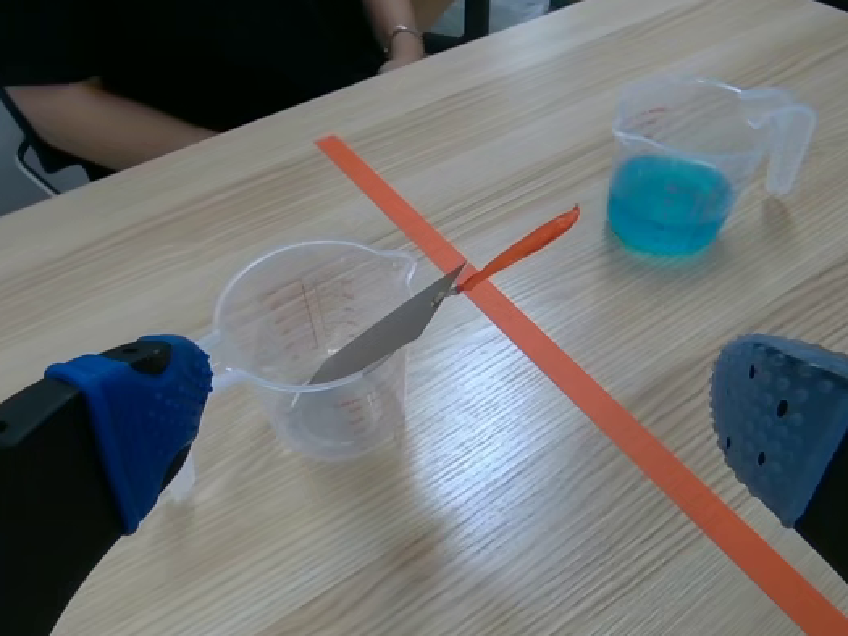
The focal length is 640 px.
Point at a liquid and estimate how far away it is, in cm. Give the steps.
Pixel: (669, 205)
Endpoints: (609, 195), (726, 216)
Span in pixels = sqrt((726 - 609)^2 + (216 - 195)^2) = 119 px
Real span: about 7.4 cm
Depth = focal length * real span / span in pixels = 640 * 7.4 / 119 = 39.8 cm
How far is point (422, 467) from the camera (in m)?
0.335
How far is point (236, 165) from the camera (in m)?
0.515
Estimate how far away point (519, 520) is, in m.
0.314
